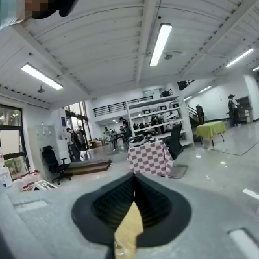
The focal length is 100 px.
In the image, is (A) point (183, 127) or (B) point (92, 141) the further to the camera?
(B) point (92, 141)

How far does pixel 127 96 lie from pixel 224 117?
497.7 centimetres

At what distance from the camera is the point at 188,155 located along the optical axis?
2.559 metres

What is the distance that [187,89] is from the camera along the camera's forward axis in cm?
463.4

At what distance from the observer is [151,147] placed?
1.652m

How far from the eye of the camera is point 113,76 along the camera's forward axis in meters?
3.058

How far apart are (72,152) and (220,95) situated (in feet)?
24.629

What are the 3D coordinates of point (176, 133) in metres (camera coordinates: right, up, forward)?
(0.904, -0.081, 1.768)

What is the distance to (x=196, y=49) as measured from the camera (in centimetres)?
210.2

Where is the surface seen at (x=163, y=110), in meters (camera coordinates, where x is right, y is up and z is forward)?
(1.172, 0.673, 3.261)

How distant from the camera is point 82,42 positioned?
145.0 cm

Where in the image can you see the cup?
(118, 247)

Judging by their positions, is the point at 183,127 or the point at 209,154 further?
the point at 183,127

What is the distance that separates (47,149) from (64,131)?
1312 mm

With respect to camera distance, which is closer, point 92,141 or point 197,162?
point 197,162

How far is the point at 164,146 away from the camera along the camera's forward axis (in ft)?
5.350

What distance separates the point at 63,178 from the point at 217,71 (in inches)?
314.71

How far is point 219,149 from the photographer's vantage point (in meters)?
2.138
